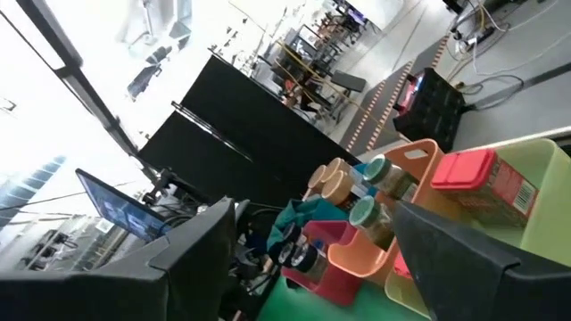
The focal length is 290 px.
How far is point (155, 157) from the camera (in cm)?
214.3
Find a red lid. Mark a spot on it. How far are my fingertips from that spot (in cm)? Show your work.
Where the fingertips would meet: pixel (317, 212), depth ≈ 10.9 cm
Red lid: pixel (465, 168), depth ≈ 29.5 cm
Forward = object depth - fingertip depth = 29.5 - 10.9 = 18.6 cm
Right of the fingertips ≈ 16.9 cm
Down from the fingertips ≈ -1.3 cm
Distance = √(forward² + right² + down²) = √(18.6² + 16.9² + (-1.3)²) = 25.2 cm
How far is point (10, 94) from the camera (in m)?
2.568
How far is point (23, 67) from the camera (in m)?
2.515
